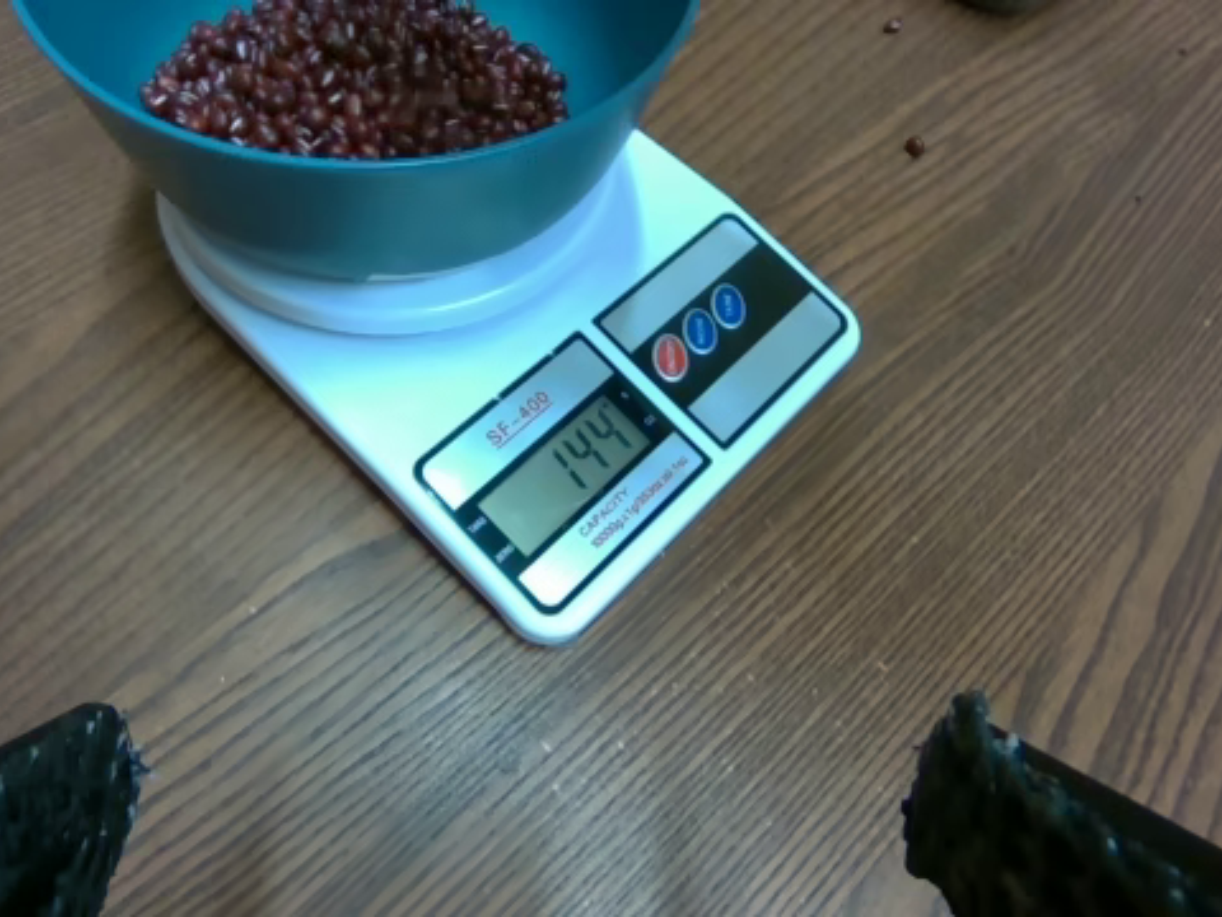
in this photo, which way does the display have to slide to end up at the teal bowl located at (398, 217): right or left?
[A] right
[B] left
B
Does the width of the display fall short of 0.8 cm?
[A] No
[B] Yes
A
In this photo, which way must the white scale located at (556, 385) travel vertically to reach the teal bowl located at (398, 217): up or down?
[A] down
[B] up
B
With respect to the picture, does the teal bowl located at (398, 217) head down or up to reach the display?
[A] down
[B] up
A
